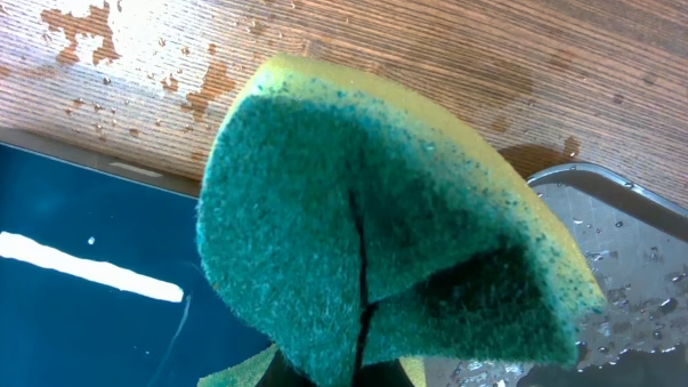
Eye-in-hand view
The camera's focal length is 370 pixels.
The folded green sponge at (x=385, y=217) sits 6cm from the camera.
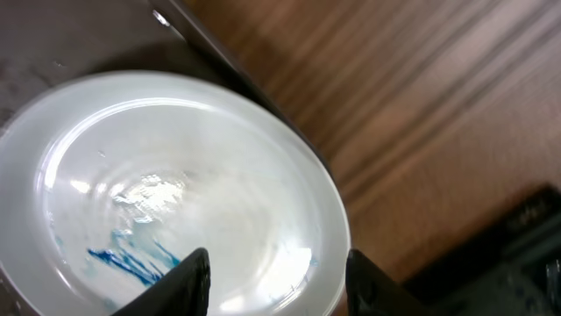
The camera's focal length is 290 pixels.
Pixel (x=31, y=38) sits 13cm from the camera.
